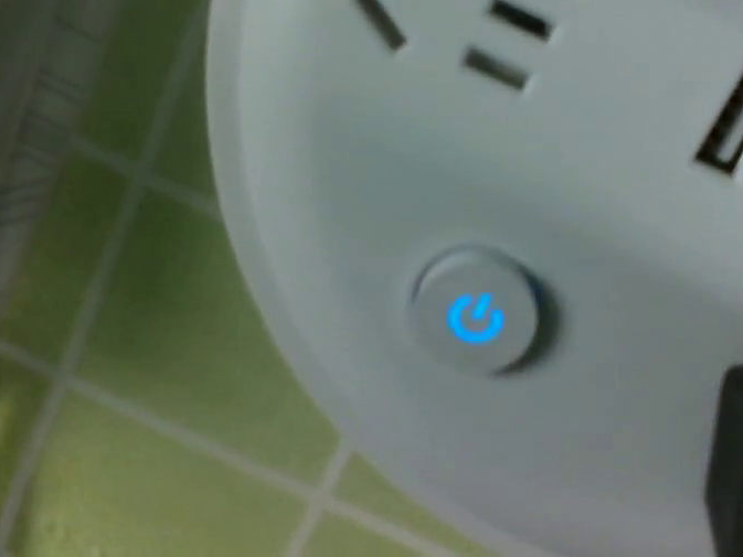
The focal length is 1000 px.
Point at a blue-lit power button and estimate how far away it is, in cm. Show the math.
Position in the image: (473, 312)
Opposite edges: (415, 289), (536, 330)
Apparent span = √((536 − 415)² + (330 − 289)²) = 128 px
Real span ≈ 1.5 cm
Distance = focal length × real span ÷ apparent span = 1000 × 1.5 ÷ 128 = 11.7 cm
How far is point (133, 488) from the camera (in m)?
0.17
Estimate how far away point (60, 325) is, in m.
0.16
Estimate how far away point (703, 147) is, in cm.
11.5
